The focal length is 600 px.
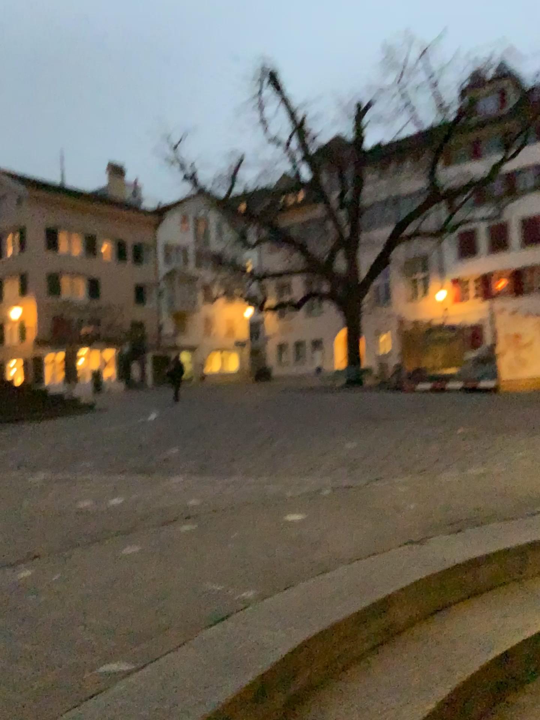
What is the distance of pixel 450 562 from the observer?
8.05ft

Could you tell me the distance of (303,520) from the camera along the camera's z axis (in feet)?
11.1

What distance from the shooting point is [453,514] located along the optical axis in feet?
10.5

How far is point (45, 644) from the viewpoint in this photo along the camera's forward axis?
5.97ft

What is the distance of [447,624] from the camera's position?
219 cm

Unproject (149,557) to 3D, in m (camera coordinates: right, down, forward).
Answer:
(-0.55, 0.94, 2.77)

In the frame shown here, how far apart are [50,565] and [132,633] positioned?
3.61 feet

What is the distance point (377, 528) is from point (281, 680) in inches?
60.6

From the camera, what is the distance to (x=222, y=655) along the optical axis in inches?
65.4

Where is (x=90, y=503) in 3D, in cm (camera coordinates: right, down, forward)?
(-122, 103, 409)

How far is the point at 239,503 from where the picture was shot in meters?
4.03

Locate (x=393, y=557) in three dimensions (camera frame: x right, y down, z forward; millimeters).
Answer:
(524, 859, 2521)

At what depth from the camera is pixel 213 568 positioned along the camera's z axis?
2.51 meters

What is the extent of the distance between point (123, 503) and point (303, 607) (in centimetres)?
234

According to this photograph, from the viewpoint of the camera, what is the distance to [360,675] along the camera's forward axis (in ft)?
5.88
